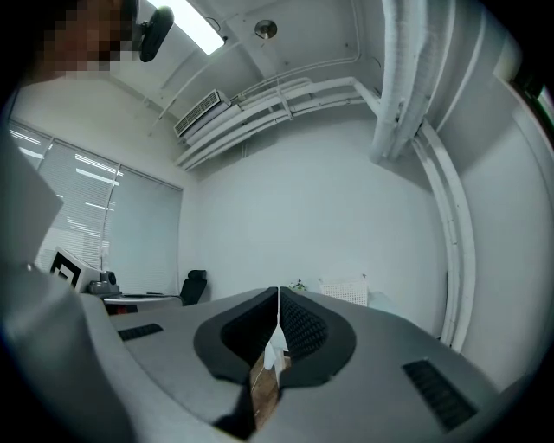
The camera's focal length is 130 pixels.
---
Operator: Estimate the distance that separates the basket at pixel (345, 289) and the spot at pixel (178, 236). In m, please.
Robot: 2.30m
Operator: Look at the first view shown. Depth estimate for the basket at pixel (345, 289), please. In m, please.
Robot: 0.82m
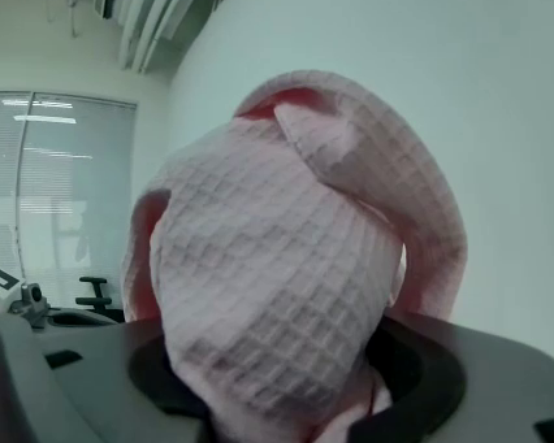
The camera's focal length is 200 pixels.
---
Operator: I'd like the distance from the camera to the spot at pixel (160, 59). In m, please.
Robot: 1.62m
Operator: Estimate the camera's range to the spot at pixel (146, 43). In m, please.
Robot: 1.16m
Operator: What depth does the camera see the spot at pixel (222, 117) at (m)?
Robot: 0.73m
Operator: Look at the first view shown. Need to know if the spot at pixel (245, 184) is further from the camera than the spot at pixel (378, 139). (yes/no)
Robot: yes
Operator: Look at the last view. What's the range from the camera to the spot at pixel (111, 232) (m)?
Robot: 1.55m
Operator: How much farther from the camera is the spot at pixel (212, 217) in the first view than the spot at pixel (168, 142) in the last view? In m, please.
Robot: 0.37m
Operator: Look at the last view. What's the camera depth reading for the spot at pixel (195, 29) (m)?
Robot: 1.32m
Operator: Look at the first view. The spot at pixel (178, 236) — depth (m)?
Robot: 1.79m
